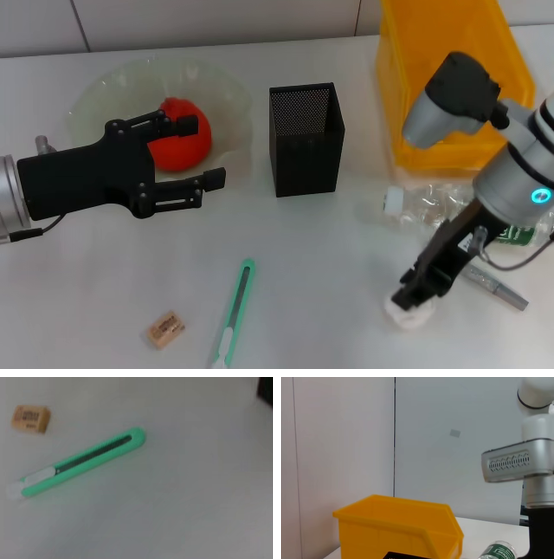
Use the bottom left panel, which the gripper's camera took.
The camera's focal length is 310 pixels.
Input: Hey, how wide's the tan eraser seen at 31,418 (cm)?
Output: ~2.5 cm.
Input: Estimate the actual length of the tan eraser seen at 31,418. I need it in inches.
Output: ~1.4 in.
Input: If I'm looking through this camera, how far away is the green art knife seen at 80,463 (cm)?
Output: ~26.0 cm.
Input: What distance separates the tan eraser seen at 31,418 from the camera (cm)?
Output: ~28.4 cm.
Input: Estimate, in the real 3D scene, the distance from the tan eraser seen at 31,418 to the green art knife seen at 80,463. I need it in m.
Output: ~0.069 m.
